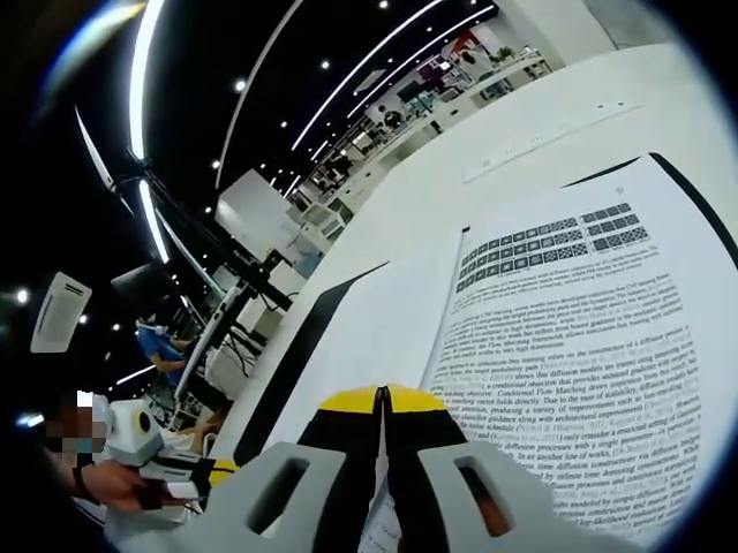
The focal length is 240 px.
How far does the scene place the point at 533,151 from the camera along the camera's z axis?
0.727 feet

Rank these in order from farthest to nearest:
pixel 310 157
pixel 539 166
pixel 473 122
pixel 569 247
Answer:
pixel 310 157 → pixel 473 122 → pixel 539 166 → pixel 569 247

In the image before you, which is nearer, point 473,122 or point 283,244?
point 473,122

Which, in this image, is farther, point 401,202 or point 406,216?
point 401,202

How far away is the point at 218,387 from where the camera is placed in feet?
4.567

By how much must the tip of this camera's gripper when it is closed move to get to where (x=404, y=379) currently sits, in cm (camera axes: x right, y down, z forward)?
(1.3, 0.0, 2.1)

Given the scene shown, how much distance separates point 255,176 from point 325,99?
221.8 cm

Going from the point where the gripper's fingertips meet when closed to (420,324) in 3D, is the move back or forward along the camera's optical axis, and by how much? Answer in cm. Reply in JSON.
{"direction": "forward", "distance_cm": 4.7}

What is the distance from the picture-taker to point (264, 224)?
404.3 cm

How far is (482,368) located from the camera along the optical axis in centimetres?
10.9

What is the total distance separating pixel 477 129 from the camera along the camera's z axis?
18.51 inches

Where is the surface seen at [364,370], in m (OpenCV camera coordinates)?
(-0.010, 0.070, 0.184)

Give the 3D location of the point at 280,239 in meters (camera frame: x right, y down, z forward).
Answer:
(-1.763, -0.781, 4.130)

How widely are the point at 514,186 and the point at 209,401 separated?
91.47 inches

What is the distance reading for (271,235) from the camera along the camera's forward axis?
405.9 centimetres

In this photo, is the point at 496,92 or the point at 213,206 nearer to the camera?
the point at 496,92

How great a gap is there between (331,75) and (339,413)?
17.363ft

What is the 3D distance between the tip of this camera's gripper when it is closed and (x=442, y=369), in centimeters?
3.5

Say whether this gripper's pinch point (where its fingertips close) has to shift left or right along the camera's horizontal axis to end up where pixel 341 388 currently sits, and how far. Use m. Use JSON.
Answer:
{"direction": "left", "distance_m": 0.034}

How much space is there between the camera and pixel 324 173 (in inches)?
193.16

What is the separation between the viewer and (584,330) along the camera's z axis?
7.7 centimetres

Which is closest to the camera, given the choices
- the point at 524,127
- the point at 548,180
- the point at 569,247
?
the point at 569,247

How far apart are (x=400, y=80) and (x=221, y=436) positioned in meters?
6.742

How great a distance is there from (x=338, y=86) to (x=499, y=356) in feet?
18.323

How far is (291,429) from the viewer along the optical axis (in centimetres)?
19.9

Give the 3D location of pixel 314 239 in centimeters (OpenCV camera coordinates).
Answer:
(-94.2, -63.5, 347.6)

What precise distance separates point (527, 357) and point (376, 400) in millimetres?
71
